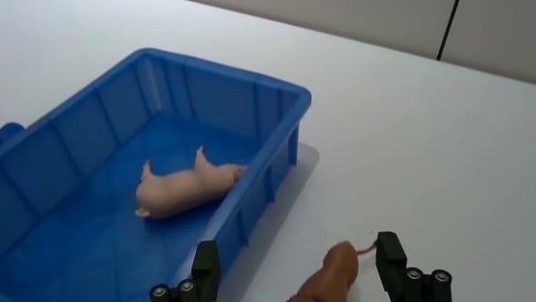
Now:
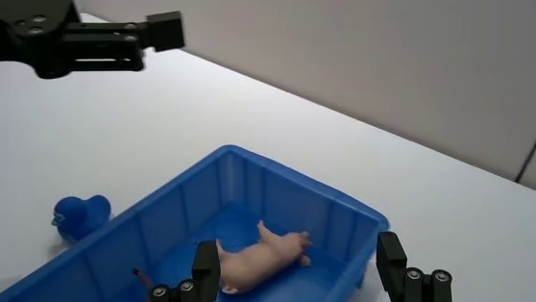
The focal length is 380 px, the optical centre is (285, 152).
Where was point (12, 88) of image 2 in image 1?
out of view
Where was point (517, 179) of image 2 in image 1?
[437, 57]
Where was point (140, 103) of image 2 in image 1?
[46, 36]
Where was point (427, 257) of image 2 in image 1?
[356, 131]
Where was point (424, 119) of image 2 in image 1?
[343, 11]
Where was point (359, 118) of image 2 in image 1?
[282, 22]
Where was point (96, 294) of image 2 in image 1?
[27, 209]
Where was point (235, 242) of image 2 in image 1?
[169, 146]
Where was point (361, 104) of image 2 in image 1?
[282, 6]
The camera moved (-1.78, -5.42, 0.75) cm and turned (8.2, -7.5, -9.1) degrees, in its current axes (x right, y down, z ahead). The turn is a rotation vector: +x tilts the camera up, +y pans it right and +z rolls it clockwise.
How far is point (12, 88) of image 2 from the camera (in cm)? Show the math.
Same point in image 1: out of view, so can't triangulate
Estimated depth ≈ 59.8 cm
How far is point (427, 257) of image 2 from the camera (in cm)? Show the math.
Same point in image 1: (356, 131)
Lens distortion: small
Corrected for the turn = (356, 131) rotated by (-8.2, 7.5, 9.1) degrees = (408, 202)
Disparity in y = 202 − 257 = -55 px
Pixels from centre = 202 − 152 = 50 px
Depth = (focal length × move down − pixels from centre × move ahead) ÷ disparity = (380 × (-5.42) − 50 × 0.75) ÷ (-55) = (-2059.6 − 37.5) ÷ (-55) = -2097.1 ÷ (-55) = 38.1 cm
